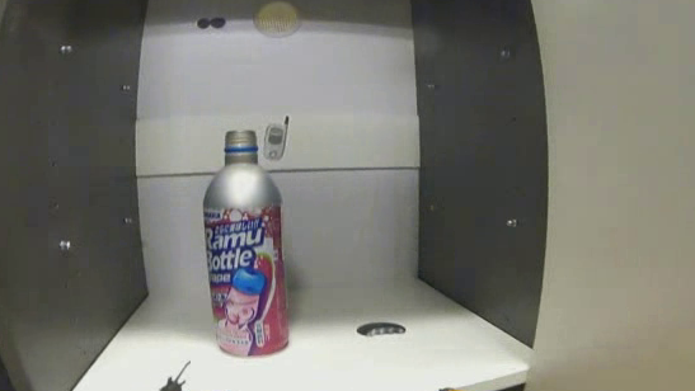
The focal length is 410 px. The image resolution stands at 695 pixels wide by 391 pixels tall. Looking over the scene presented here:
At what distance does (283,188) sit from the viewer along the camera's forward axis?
468 mm

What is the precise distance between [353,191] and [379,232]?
67 mm

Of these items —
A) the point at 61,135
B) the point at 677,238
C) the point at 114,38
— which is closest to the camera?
the point at 677,238

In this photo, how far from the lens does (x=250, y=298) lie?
28.8cm

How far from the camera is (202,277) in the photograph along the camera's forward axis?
0.449m

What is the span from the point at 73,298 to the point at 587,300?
361mm

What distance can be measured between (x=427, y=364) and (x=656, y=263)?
0.177 metres

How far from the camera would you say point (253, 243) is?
0.945ft

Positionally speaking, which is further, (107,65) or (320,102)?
(320,102)

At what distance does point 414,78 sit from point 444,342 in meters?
0.368

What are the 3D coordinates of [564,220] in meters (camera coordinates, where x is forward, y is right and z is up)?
(0.249, 0.149, -0.017)

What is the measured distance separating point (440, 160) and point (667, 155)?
0.288 m

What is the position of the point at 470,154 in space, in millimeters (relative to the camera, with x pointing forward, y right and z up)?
(377, 118, 46)

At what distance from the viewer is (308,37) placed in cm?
47.7

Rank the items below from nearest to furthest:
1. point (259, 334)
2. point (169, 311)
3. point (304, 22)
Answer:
point (259, 334), point (169, 311), point (304, 22)

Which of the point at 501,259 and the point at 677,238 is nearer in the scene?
the point at 677,238

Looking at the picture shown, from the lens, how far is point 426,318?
369 millimetres

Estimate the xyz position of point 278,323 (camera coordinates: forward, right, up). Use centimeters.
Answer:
(30.3, -5.5, -11.4)

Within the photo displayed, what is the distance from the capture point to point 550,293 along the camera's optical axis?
10.16 inches

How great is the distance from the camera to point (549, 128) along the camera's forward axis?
26.2 centimetres

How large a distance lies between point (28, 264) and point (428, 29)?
1.582 ft

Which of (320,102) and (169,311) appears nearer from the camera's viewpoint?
(169,311)

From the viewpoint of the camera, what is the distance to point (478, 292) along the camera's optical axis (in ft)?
1.186
